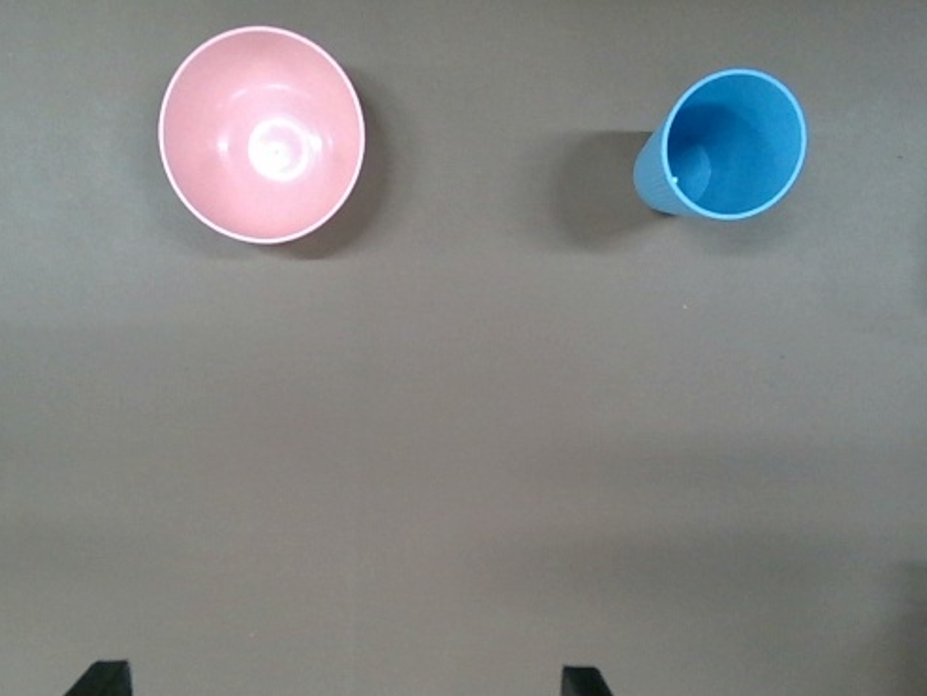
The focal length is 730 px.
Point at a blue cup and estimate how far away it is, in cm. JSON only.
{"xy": [724, 158], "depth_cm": 49.1}
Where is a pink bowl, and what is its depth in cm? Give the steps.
Location: (260, 121)
Edge pixels: (186, 59), (336, 210)
Apparent span = √((336 − 186)² + (210 − 59)²) = 213 px
Physical span ≈ 13.5 cm
Depth = focal length × physical span / apparent span = 730 × 13.5 / 213 = 46.3 cm
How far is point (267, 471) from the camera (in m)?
0.566
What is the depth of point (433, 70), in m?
0.512
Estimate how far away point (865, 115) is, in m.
0.507
